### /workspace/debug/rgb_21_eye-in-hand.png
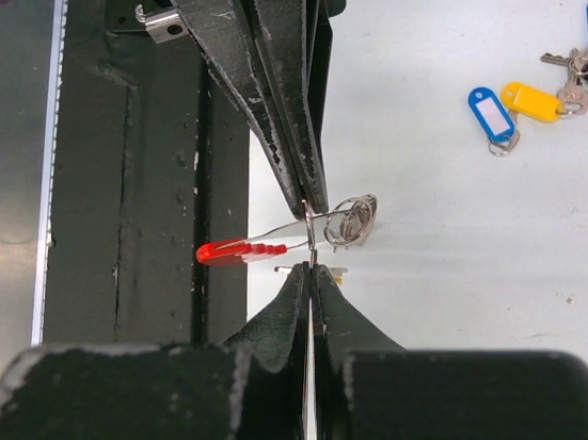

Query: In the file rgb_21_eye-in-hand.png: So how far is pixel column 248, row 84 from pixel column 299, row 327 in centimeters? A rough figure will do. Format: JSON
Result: {"answer_cm": 7}
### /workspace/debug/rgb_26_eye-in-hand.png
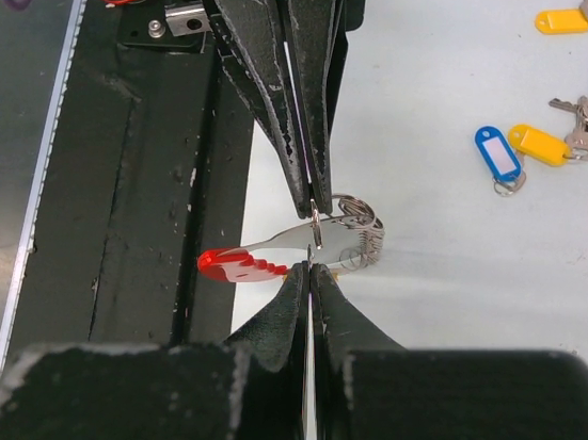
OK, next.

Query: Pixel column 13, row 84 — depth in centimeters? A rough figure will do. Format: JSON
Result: {"answer_cm": 36}
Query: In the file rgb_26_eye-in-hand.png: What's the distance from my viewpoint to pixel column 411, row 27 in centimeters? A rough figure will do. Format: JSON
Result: {"answer_cm": 35}
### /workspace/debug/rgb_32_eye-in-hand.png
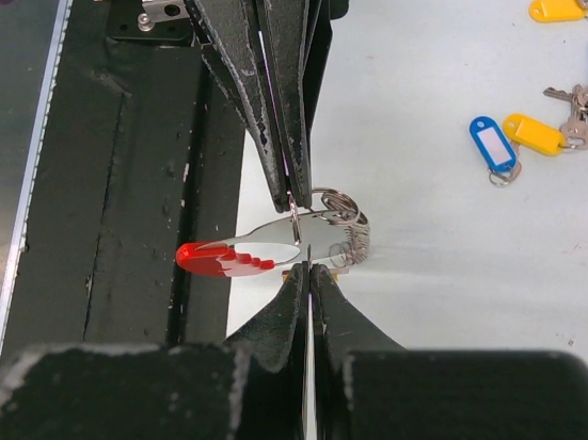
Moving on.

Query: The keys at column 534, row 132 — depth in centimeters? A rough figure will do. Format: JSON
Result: {"answer_cm": 31}
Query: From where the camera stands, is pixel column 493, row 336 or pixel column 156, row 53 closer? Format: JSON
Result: {"answer": "pixel column 493, row 336"}
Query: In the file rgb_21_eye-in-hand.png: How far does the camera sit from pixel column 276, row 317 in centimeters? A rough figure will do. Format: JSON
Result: {"answer_cm": 9}
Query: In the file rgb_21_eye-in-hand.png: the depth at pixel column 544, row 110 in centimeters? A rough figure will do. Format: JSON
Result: {"answer_cm": 32}
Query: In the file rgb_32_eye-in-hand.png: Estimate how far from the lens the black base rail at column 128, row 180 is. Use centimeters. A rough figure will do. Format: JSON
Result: {"answer_cm": 33}
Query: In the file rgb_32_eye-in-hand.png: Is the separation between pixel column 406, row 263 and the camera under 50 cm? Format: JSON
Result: {"answer": true}
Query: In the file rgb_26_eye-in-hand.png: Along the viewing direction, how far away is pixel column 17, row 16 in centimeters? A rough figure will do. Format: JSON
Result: {"answer_cm": 37}
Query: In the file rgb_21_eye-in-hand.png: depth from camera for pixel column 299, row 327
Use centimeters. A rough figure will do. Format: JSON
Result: {"answer_cm": 9}
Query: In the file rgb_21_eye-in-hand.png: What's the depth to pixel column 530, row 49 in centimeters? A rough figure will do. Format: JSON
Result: {"answer_cm": 33}
